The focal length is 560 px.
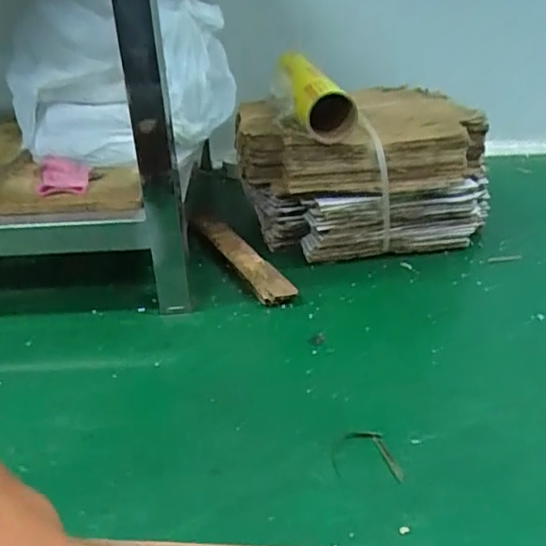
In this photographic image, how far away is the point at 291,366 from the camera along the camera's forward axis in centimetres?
80.5

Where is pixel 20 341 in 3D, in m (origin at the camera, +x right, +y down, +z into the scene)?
(-0.417, 0.112, 0.917)

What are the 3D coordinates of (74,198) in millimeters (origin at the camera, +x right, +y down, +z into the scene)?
(-311, -117, 871)

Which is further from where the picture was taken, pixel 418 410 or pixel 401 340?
pixel 401 340

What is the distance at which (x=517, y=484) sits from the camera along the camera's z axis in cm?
61.8

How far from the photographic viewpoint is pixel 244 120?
1028 millimetres

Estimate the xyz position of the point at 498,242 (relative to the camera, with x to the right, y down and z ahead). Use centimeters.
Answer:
(43.4, -5.9, 107.0)

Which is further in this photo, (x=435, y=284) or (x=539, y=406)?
(x=435, y=284)

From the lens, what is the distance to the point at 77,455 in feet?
2.33

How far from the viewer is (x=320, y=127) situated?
2.871 feet

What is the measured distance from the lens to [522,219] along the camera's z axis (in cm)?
113.1

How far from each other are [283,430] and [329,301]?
0.29 meters

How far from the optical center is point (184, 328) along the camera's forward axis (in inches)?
35.34

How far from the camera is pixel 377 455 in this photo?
65.5cm

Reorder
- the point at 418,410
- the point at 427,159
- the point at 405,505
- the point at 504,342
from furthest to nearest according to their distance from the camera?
the point at 427,159, the point at 504,342, the point at 418,410, the point at 405,505

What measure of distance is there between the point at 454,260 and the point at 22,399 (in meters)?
0.76

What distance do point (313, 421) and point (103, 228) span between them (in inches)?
16.56

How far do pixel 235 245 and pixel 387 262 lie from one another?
29.1 centimetres

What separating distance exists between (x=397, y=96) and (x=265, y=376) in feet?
2.19

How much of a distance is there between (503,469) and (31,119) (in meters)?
1.01

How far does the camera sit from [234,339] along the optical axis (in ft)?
2.85

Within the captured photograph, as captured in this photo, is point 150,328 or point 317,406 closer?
point 317,406

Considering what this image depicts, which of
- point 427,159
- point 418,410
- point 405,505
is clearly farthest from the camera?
point 427,159
